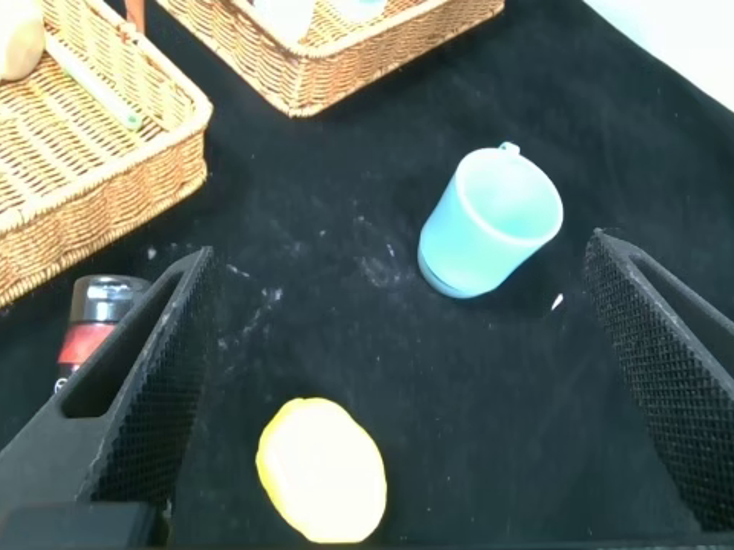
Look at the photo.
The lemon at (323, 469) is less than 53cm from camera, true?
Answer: Yes.
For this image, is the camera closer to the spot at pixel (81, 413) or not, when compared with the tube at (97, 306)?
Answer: Yes.
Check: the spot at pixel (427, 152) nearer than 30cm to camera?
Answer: No.
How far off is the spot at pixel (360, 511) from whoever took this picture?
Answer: About 24.8cm.
